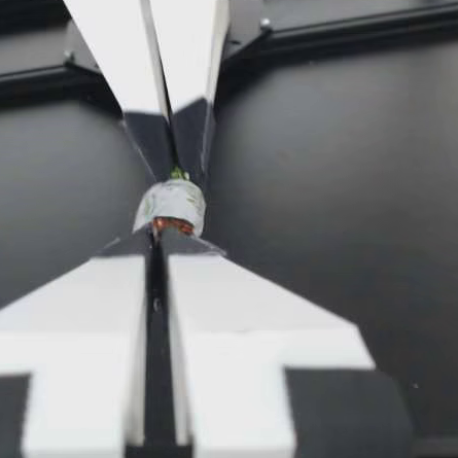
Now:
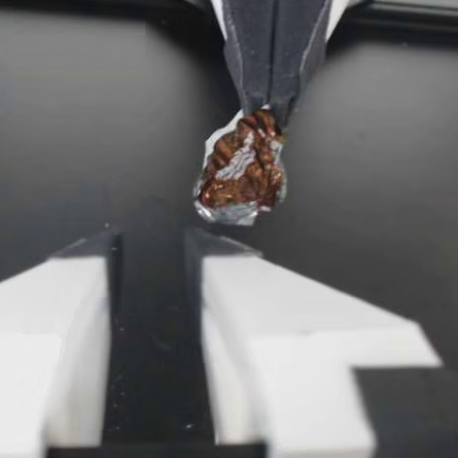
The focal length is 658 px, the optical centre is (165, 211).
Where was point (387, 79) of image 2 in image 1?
[301, 98]
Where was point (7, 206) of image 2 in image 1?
out of view
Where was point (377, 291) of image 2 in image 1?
[322, 296]
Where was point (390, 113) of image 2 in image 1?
[308, 129]
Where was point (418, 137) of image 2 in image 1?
[337, 144]
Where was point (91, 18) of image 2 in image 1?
[23, 109]
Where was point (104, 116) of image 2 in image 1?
[49, 197]
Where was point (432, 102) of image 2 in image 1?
[345, 109]
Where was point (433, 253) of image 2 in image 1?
[368, 248]
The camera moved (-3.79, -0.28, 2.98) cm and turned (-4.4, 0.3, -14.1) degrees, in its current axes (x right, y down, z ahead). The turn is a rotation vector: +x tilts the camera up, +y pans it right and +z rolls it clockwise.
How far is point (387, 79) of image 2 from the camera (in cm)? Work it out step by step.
Match in image 1: (301, 98)
Lens distortion: small
Without the rotation = (301, 98) rotated by (4.4, -0.3, 14.1) degrees = (329, 83)
Parallax in x = 329 - 387 = -58 px
Pixels from centre = 329 - 165 = 164 px
Depth = (focal length · move right - pixels from centre · move ahead) / parallax = (658 · (-3.79) - 164 · 2.98) / (-58) = (-2493.82 - 488.72) / (-58) = -2982.54 / (-58) = 51.4 cm
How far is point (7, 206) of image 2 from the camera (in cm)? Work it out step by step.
Match in image 1: out of view, so can't triangulate
Depth by eye ≈ 40.6 cm
